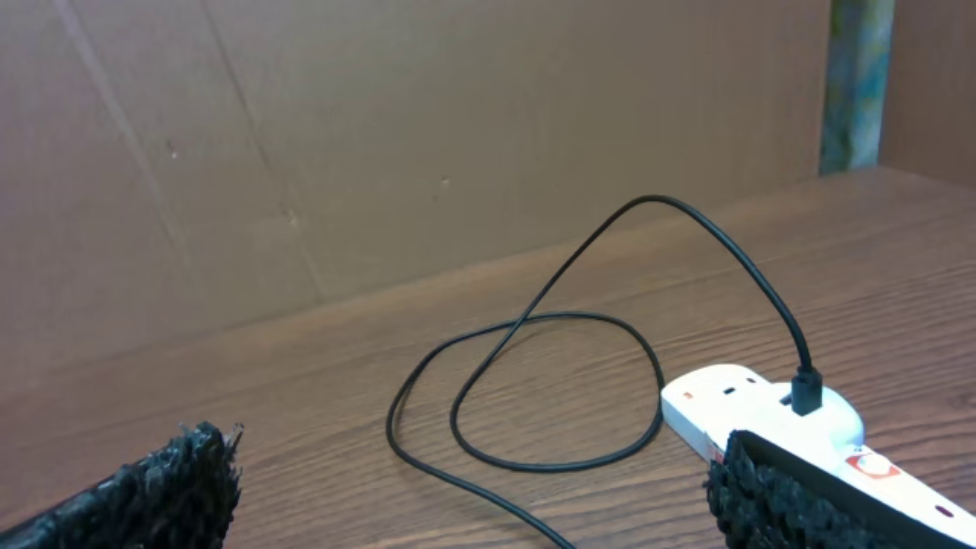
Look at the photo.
Identify whether the red switch at (874, 461) is left or right of the gripper in the image.
Answer:
right
In this picture, how far from the camera is the red switch at (874, 461)?
Answer:
245 mm
In the tool frame, what's the up-or-down component of the offset to the red switch at (874, 461) from the tool axis?
Answer:
117 mm down
